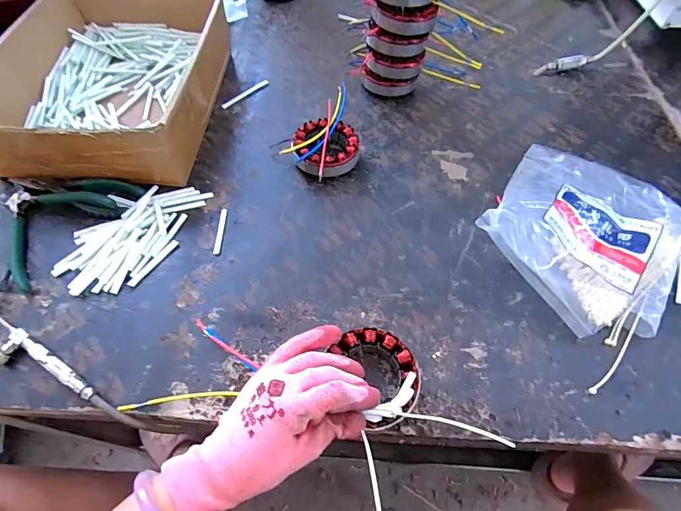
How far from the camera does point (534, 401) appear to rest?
13.85 inches

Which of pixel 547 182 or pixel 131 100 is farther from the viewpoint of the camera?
pixel 131 100

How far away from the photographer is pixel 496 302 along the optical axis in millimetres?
408

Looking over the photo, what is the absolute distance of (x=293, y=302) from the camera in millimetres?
402

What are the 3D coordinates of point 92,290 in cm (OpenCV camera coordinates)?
(-25.3, 3.6, 39.1)

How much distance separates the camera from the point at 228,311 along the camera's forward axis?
391mm

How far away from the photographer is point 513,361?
372 mm

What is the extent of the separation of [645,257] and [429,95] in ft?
1.199

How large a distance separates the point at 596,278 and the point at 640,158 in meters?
0.249

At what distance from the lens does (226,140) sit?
53.0 centimetres

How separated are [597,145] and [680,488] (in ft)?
2.494

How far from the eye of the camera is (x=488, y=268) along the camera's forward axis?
431mm

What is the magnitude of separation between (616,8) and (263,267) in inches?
33.25

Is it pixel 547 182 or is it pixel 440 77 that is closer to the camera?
pixel 547 182

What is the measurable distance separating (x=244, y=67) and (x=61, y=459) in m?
0.838

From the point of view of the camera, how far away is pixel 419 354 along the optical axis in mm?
374

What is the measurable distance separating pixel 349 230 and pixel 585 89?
47.6cm

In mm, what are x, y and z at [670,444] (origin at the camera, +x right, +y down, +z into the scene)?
(287, 164, 334)

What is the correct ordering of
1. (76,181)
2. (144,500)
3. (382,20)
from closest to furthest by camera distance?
(144,500) → (76,181) → (382,20)

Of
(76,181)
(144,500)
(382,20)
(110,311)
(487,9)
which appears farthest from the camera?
(487,9)

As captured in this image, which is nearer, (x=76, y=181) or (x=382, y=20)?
(x=76, y=181)

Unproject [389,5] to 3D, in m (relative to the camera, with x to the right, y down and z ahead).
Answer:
(0.061, -0.315, 0.485)

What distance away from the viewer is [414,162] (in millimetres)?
518
